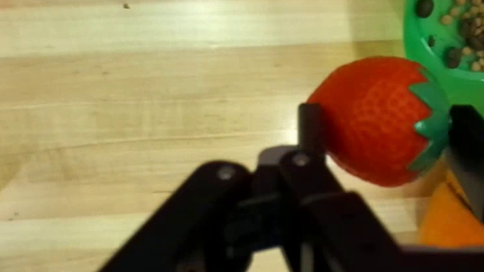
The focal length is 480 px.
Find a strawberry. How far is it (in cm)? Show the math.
Pixel: (373, 122)
Opposite edges: (361, 60), (408, 181)
Size in pixels = √((408 - 361)² + (181 - 60)²) = 130 px
Actual size ≈ 4.3 cm
Depth = focal length · actual size / size in pixels = 480 · 4.3 / 130 = 15.9 cm
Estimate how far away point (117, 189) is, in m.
0.289
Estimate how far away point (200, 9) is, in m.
0.250
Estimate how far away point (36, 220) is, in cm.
29.4
